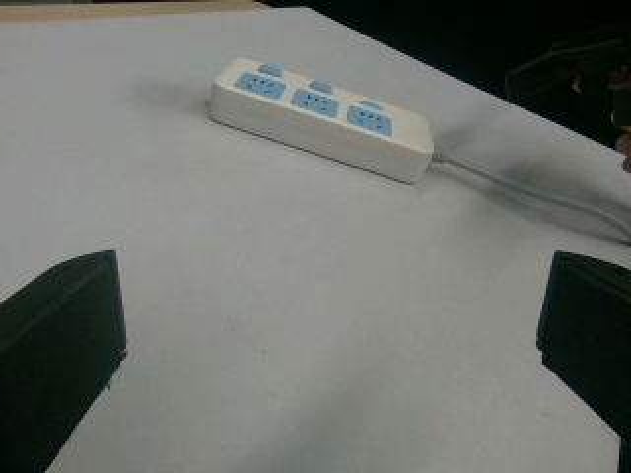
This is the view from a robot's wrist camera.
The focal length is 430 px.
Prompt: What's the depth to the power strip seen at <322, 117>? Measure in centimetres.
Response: 29.9

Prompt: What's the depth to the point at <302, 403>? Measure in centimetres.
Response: 16.9

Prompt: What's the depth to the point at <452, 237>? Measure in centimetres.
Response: 28.7

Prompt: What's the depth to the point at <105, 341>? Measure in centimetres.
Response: 7.7

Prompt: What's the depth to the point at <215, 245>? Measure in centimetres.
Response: 22.0

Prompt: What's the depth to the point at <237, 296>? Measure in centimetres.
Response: 19.9

